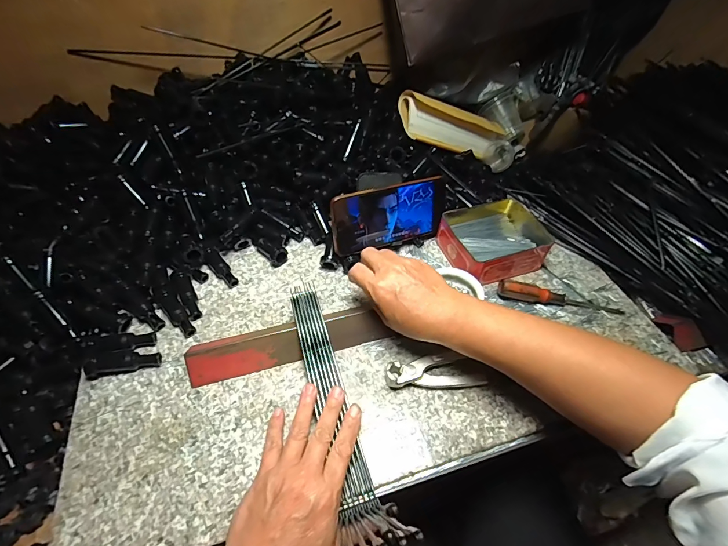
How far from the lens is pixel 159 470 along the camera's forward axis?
1.060 feet

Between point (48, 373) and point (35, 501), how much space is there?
0.118m

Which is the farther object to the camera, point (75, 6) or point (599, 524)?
point (599, 524)

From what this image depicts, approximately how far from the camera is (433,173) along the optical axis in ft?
1.810

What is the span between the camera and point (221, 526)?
0.976 ft

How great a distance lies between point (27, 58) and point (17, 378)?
44.9cm

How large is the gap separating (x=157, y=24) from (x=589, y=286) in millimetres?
705

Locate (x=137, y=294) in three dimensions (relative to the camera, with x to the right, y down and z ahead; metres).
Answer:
(-0.260, 0.024, 0.421)

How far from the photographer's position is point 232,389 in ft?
1.223

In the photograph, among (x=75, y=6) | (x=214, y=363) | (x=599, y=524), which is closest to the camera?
(x=214, y=363)

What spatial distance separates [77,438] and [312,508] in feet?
0.771

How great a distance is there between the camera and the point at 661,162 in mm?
501

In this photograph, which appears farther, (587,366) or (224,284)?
(224,284)

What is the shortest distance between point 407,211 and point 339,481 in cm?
32.6

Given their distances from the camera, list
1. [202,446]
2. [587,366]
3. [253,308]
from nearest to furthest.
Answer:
[587,366] → [202,446] → [253,308]

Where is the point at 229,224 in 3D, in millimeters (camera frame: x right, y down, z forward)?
(-183, -66, 501)

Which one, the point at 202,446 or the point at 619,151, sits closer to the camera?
the point at 202,446

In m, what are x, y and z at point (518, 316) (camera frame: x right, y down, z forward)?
(0.139, 0.039, 0.329)

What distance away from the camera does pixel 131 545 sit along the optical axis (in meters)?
0.288

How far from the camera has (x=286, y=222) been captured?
52.7 centimetres

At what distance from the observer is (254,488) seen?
0.965 ft

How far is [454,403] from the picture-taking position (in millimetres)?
373

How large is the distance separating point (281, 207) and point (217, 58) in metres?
0.265
